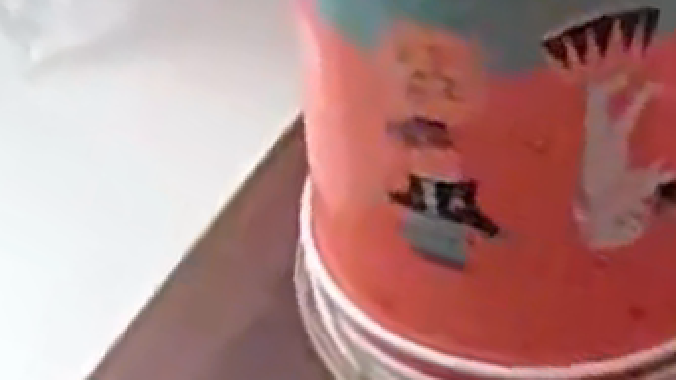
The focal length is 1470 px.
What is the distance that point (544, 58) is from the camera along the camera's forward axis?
1.248 ft

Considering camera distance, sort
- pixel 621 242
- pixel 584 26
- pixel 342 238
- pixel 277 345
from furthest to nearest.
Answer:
1. pixel 277 345
2. pixel 342 238
3. pixel 621 242
4. pixel 584 26

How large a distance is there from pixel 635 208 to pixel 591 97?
0.126ft

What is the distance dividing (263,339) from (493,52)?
0.594 feet

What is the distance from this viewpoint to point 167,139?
0.754 metres

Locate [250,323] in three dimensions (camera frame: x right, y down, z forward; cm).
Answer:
(-3.0, 4.6, 52.4)

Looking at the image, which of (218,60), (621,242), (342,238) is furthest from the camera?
(218,60)

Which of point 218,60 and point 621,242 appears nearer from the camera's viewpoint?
point 621,242

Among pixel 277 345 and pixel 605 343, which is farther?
pixel 277 345

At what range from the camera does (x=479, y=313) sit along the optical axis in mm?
425

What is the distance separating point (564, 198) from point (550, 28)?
0.053 meters

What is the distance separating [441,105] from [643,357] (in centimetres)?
10.3

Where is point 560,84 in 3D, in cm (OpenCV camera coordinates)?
(5.8, -2.8, 38.5)

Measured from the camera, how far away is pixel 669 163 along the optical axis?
1.317 ft

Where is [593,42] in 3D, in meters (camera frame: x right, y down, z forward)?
(0.066, -0.038, 0.377)

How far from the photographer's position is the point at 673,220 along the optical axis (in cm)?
41.1

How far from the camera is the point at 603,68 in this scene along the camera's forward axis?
15.03 inches

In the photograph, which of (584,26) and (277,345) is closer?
(584,26)

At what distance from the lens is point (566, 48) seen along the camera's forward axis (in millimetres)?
377

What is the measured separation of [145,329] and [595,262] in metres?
0.173

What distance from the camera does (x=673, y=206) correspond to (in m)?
0.410

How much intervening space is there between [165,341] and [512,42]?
191mm

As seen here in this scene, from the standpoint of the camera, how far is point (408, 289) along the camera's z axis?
0.436 meters
